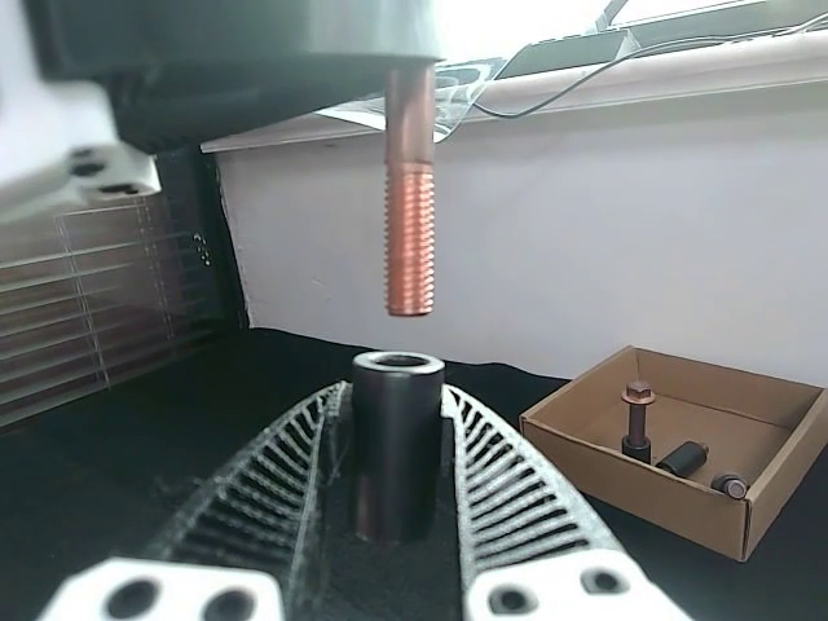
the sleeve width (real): 1.9 cm
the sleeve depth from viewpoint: 12.6 cm
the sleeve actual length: 4.2 cm
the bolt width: 1.0 cm
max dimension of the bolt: 5.1 cm
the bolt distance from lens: 12.3 cm
